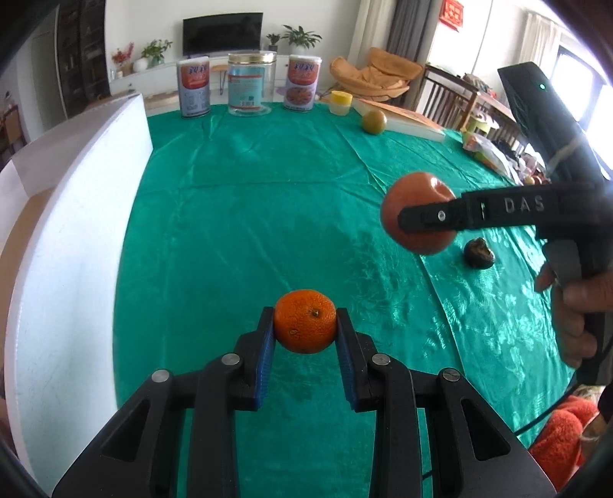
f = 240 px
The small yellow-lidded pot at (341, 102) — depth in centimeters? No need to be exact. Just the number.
42
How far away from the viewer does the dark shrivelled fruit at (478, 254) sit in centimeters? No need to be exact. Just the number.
22
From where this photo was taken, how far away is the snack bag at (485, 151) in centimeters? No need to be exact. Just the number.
43
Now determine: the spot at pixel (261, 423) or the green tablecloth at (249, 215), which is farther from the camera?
green tablecloth at (249, 215)
